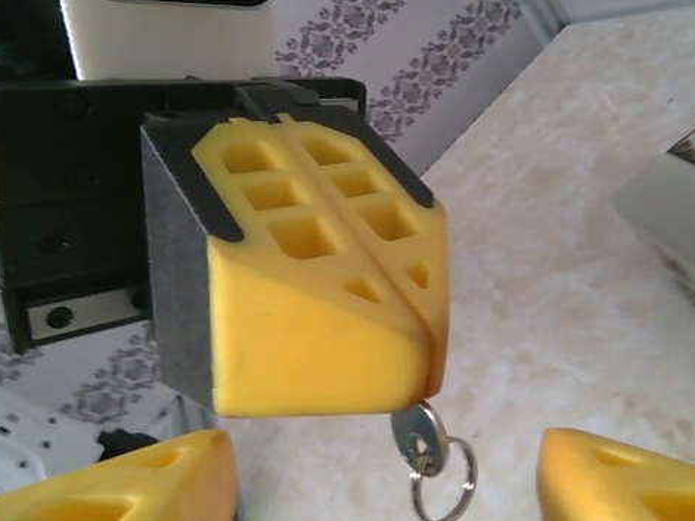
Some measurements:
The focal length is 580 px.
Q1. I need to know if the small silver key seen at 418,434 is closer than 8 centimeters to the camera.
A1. No.

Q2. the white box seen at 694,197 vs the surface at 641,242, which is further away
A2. The surface at 641,242.

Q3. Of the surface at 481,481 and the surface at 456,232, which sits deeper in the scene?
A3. The surface at 456,232.

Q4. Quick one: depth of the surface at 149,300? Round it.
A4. 15 centimeters.

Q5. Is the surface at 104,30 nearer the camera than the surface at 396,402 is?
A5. No.

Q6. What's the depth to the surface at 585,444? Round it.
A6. 8 centimeters.

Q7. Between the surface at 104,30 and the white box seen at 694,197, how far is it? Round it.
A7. 31 centimeters.

